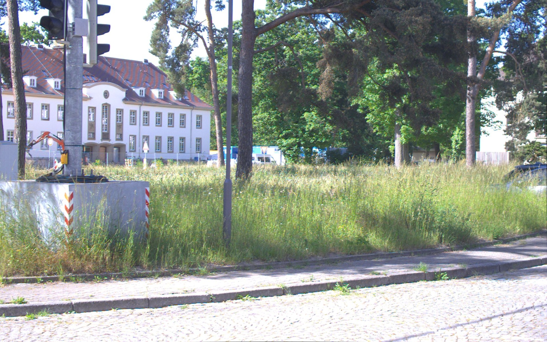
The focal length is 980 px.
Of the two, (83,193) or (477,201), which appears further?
(477,201)

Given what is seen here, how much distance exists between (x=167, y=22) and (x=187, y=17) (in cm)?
258

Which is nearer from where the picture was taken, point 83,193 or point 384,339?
point 384,339

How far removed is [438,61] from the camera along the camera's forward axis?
24.2 m

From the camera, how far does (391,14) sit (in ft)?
78.2

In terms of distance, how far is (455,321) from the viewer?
9.30m

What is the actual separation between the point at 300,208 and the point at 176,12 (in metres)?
63.5

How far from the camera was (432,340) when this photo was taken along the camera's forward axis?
27.1 feet

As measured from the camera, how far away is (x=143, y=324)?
894cm

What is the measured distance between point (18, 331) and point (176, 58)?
228ft

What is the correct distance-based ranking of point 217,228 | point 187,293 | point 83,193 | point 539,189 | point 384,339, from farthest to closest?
point 539,189 > point 217,228 > point 83,193 > point 187,293 > point 384,339

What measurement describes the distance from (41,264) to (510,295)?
541 centimetres

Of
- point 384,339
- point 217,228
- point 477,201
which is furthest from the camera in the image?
point 477,201

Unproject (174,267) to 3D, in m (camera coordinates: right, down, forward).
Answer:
(-1.20, 1.22, 12.03)

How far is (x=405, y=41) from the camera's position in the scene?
87.8ft

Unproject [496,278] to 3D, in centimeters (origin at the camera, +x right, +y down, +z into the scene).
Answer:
(306, 150, 1326)

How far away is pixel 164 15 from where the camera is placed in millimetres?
76770

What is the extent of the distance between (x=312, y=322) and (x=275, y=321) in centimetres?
42

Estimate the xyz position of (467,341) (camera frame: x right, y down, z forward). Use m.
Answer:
(1.66, 1.46, 8.26)

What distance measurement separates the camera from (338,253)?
13.9m

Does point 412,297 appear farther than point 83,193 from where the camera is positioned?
No

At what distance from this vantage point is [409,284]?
40.9 ft

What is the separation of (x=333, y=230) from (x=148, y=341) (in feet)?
22.0
